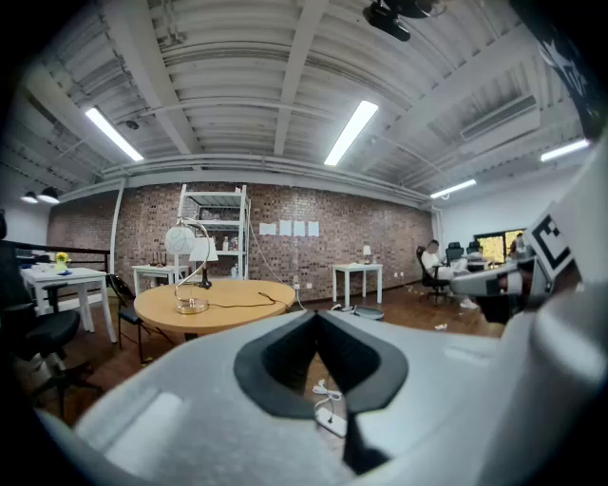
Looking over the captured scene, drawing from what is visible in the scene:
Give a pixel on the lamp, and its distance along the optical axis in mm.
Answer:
[179,240], 408 mm

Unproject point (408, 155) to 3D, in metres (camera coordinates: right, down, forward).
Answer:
(1.855, -1.634, 2.125)

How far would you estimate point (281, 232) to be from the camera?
2378 millimetres

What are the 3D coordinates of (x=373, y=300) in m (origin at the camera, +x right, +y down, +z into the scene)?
(1.175, 1.070, 2.366)

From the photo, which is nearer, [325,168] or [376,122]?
[376,122]

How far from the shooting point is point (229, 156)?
175.1 cm

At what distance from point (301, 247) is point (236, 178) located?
1665mm

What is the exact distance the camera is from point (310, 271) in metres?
2.464

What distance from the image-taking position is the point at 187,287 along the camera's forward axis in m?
0.760

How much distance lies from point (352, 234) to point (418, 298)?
1756 mm

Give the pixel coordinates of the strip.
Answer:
[332, 419]

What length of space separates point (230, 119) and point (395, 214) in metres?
3.799

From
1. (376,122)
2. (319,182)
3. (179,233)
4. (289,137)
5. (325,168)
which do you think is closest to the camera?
(179,233)

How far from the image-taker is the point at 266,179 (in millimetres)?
2359

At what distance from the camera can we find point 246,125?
5.245 ft

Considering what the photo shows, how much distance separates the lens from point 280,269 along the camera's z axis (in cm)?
232.4

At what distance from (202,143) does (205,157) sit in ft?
1.449

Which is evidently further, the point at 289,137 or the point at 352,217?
the point at 352,217

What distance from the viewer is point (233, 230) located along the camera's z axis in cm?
211.4
